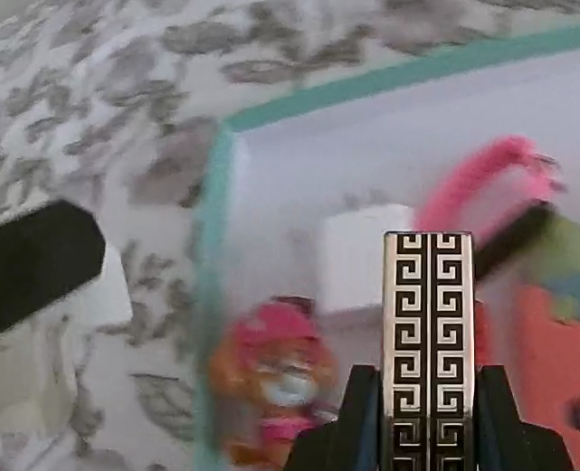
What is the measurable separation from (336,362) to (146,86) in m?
0.251

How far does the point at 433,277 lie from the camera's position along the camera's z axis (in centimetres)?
11.5

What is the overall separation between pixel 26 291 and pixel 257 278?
17.8 centimetres

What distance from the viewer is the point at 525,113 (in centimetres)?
23.9

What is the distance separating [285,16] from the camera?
343mm

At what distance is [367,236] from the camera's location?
21.6cm

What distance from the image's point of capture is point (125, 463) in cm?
25.8

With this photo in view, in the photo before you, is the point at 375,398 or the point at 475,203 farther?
the point at 475,203

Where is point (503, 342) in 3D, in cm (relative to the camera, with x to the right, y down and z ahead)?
(8.1, 4.1, 19.9)

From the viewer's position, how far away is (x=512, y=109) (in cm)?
24.2

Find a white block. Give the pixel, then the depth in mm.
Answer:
(361,264), 212 mm

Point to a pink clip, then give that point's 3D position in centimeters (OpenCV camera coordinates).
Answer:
(488, 178), at (8.3, -2.4, 22.4)

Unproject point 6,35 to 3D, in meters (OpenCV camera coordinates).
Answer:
(-0.356, -0.233, 0.584)

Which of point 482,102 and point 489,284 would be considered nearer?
point 489,284

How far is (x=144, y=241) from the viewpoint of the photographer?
31.4 cm

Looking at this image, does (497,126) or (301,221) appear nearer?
(497,126)

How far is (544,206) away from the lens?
18.3cm

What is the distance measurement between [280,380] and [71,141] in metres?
0.288
